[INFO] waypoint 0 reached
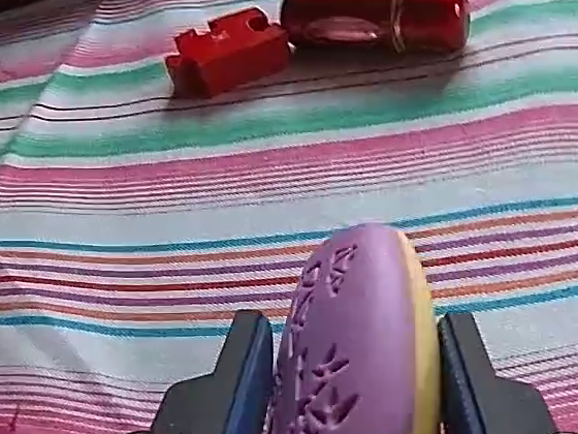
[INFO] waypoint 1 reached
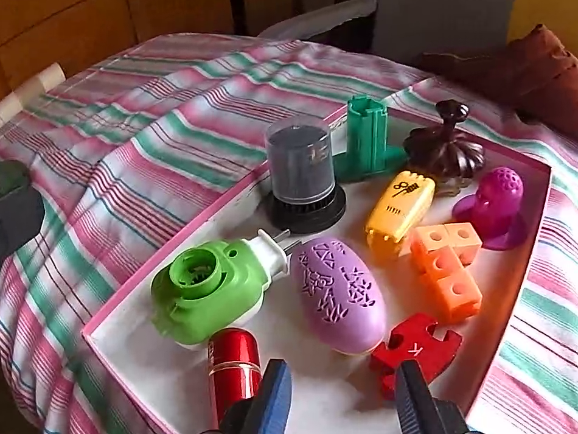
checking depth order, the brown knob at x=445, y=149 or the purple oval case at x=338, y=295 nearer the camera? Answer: The purple oval case sits closer.
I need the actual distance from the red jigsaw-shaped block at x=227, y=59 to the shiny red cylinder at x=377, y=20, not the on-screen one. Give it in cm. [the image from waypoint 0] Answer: Around 5.8 centimeters.
